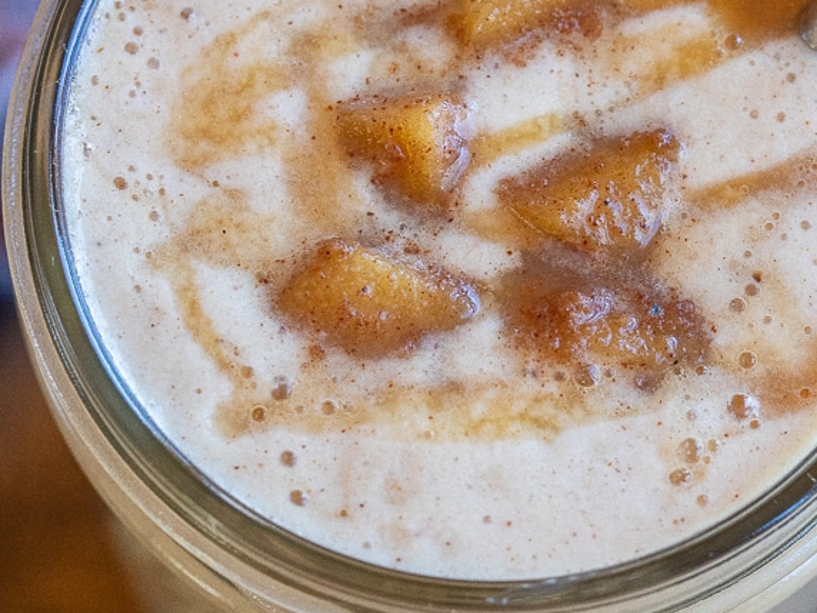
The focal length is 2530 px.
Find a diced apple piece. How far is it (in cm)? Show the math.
Pixel: (374, 299)
Opposite edges: (279, 293), (479, 306)
Apparent size = sqrt((479 - 279)^2 + (306 - 293)^2) = 200 px
Actual size: about 1.7 cm
Depth = focal length * actual size / apparent size = 2530 * 1.7 / 200 = 21.5 cm
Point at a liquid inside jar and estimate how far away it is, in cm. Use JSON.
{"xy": [490, 172], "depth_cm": 21.8}
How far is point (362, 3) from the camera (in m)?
0.223
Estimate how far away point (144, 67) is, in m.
0.222
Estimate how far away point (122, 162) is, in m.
0.219
